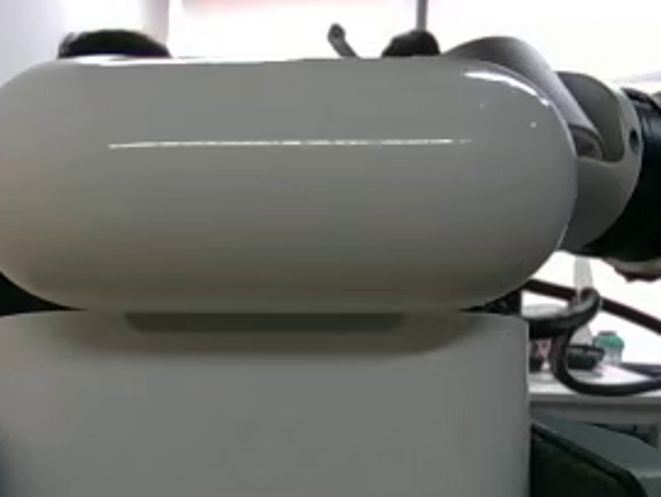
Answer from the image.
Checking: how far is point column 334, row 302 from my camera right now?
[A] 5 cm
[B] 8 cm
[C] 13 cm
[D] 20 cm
B
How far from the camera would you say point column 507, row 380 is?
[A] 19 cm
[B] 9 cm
B
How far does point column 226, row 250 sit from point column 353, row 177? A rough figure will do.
1 cm
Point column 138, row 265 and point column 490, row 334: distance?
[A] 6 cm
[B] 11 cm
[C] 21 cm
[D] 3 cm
D
